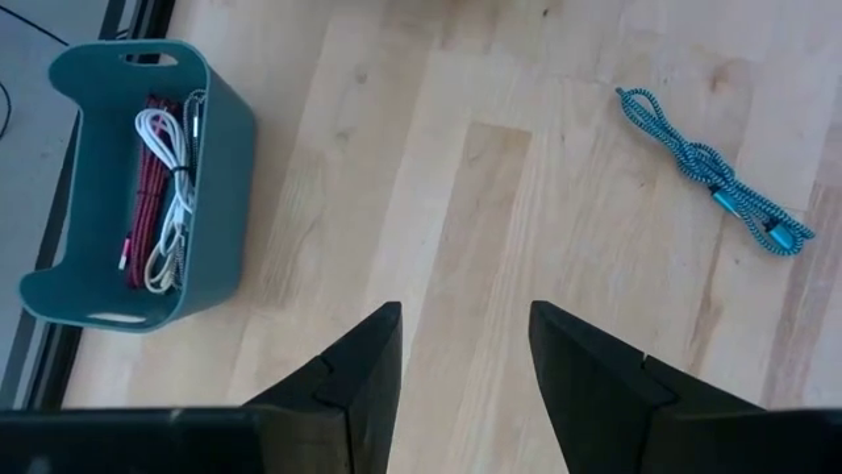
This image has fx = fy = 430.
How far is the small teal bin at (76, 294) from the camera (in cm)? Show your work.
Real size ≈ 14.3 cm
Edge pixels: (72, 176), (247, 197)
Size in the image = √((247 − 72)² + (197 − 176)²) = 176 px
Distance = focal length × real size / size in the image = 430 × 14.3 / 176 = 34.9 cm
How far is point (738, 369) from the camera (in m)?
0.28
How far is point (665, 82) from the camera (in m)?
0.30
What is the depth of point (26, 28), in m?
1.53
